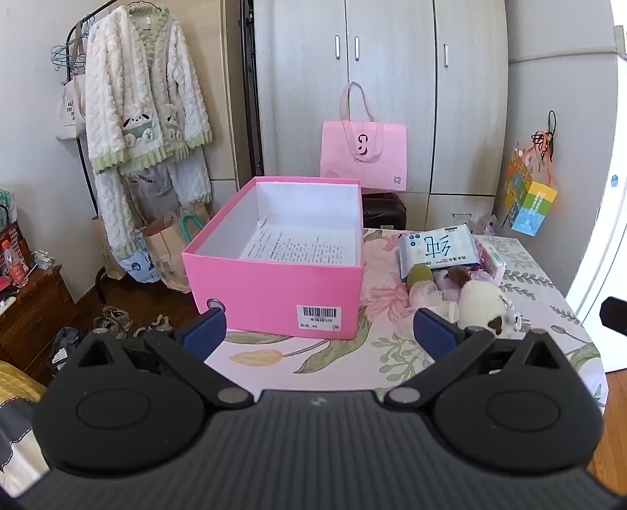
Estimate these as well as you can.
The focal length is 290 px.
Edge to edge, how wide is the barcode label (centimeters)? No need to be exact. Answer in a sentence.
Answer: It measures about 5 cm.
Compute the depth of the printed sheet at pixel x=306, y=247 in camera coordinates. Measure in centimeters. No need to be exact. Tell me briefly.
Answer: Around 52 cm.
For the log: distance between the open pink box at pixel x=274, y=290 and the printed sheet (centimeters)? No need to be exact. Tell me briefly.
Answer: roughly 22 cm
